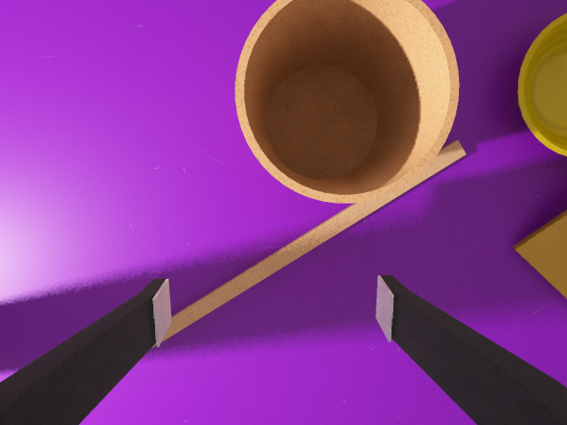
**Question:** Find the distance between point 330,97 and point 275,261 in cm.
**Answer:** 10.6

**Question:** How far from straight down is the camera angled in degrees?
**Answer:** 7

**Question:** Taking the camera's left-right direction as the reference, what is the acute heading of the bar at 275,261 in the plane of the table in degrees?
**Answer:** 32

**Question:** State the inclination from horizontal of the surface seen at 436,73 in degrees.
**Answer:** 90

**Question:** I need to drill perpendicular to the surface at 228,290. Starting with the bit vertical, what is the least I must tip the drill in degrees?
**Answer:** 1

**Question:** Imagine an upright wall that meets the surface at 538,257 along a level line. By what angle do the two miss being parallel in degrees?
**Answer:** 68

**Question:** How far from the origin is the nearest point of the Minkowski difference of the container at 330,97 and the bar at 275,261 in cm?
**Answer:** 1.6

